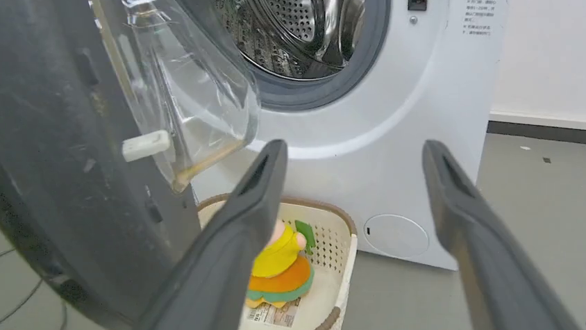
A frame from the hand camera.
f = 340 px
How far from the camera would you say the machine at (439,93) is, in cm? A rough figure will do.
40 cm

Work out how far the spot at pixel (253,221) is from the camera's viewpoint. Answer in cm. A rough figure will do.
9 cm

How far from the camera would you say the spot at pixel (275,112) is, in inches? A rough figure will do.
22 in

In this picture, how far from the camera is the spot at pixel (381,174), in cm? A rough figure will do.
51 cm

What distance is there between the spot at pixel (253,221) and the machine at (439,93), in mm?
377 mm

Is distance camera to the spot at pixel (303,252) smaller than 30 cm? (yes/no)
no

